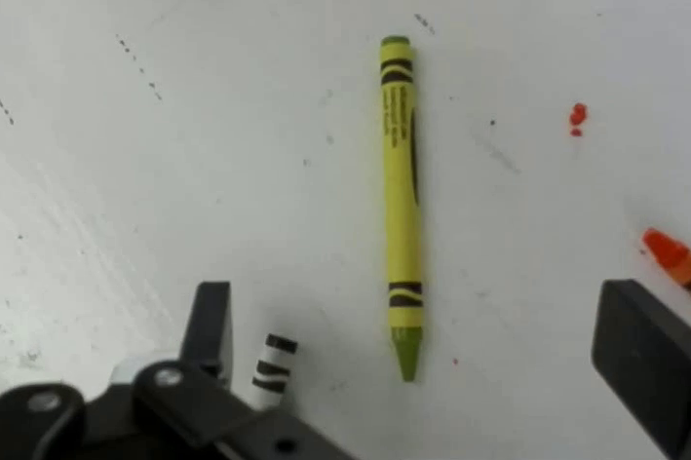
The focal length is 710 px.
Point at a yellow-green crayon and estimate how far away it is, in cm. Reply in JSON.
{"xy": [398, 51], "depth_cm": 19.0}
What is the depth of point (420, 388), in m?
0.181
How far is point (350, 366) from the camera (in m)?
0.183
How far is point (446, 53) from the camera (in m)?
0.197
